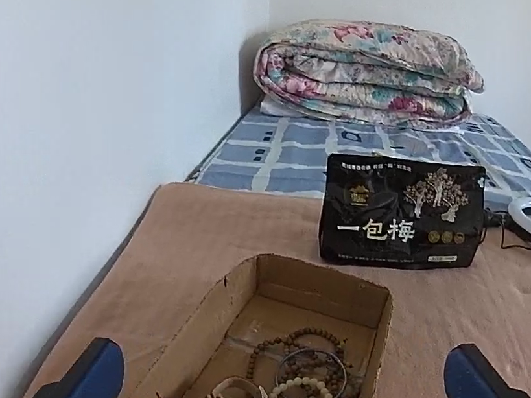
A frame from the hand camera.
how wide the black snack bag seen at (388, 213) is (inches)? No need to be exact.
6 inches
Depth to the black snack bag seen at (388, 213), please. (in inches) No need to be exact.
21 inches
